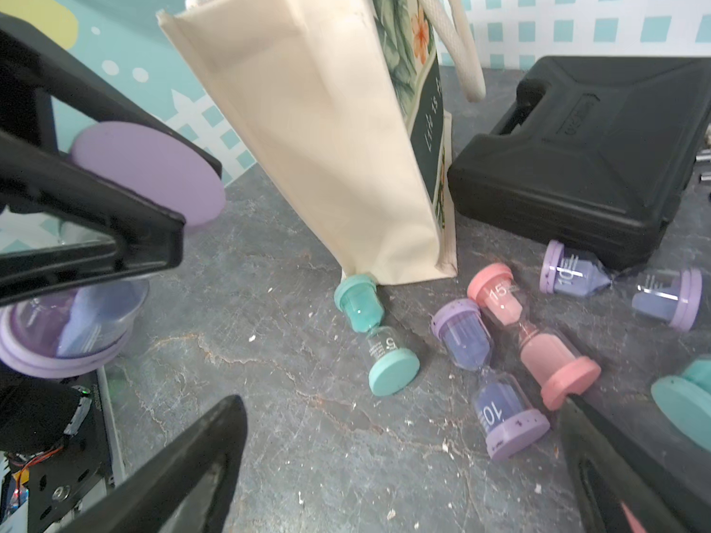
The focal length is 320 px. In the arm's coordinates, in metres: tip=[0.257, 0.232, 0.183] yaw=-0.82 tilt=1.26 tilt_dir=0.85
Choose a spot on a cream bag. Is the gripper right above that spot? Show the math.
Cream bag: at (324, 134)
Where the gripper would land: (482, 509)
Offset right in the picture ~ -0.064 m
Offset up in the picture ~ 0.191 m
Picture right, in the arm's axes = (cos(yaw), sin(yaw)) = (cos(-0.82), sin(-0.82)) = (0.682, -0.731)
Picture up, in the arm's axes = (-sin(yaw), cos(yaw)) = (0.731, 0.682)
Move = offset right * picture right + offset up * picture up = -0.064 * (0.682, -0.731) + 0.191 * (0.731, 0.682) = (0.096, 0.177) m
Target = tip + move = (0.257, 0.232) + (0.096, 0.177) = (0.353, 0.409) m
Length of the move = sqrt(0.096**2 + 0.177**2) = 0.201 m
Lined up (within 0.02 m)? 0.201 >= 0.02, so no
